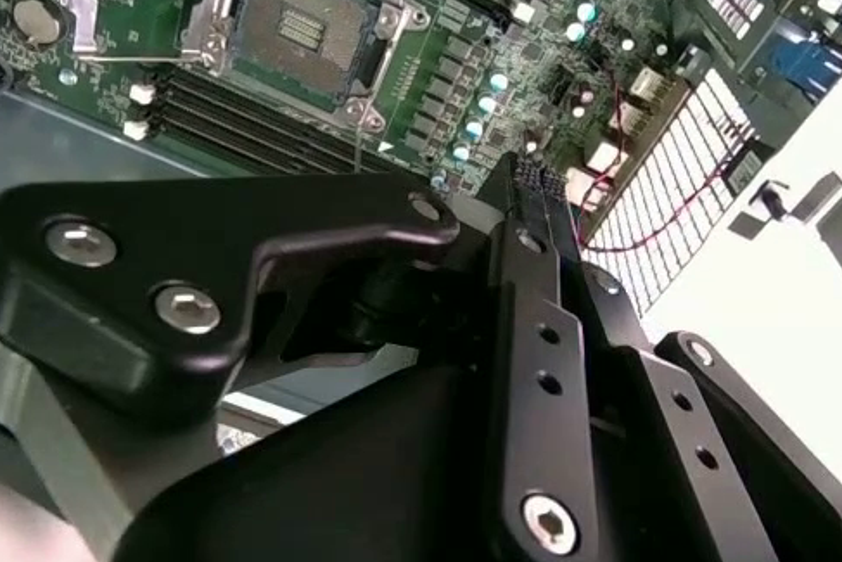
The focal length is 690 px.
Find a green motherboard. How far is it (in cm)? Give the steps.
Pixel: (426, 42)
Opposite edges: (4, 52), (664, 52)
Span in pixels = 664 - 4 = 660 px
Real span ≈ 31.6 cm
Depth = focal length · real span / span in pixels = 690 · 31.6 / 660 = 33.0 cm
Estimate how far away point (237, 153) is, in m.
0.358
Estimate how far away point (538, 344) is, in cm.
9.6
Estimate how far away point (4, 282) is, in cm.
6.9
